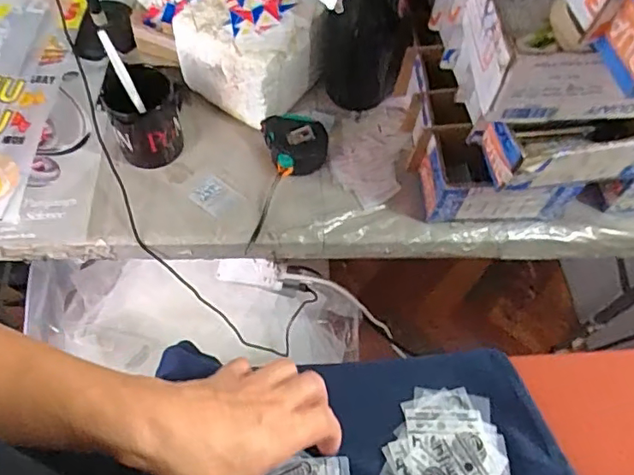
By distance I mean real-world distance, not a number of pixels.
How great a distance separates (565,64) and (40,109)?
0.606 meters

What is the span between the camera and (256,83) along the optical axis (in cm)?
65.9

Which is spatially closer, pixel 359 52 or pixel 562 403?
pixel 562 403

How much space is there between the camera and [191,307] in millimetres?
995

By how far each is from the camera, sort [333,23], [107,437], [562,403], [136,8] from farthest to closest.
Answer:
[136,8]
[333,23]
[562,403]
[107,437]

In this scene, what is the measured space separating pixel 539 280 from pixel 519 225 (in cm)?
79.7

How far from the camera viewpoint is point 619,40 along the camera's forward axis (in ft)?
1.444

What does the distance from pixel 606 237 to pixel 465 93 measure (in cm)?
24.5

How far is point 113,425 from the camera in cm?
29.5

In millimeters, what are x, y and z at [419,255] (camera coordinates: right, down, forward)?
(121, 22, 668)

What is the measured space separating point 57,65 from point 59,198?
220 millimetres

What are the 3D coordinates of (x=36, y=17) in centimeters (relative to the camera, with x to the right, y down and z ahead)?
(-40.0, -31.4, 77.6)

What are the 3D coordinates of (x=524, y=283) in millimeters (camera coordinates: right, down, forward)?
(510, 115, 1414)

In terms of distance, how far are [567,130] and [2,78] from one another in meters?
0.684

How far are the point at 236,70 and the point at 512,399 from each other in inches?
18.44

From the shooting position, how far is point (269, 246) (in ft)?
2.146

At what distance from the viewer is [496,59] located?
1.637 ft

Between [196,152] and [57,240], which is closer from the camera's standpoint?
[57,240]

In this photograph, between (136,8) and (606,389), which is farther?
(136,8)

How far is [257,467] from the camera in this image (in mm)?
327

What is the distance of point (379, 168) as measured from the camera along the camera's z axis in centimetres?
70.9

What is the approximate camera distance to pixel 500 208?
64.7 centimetres

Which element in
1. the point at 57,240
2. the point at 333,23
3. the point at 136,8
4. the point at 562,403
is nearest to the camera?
the point at 562,403
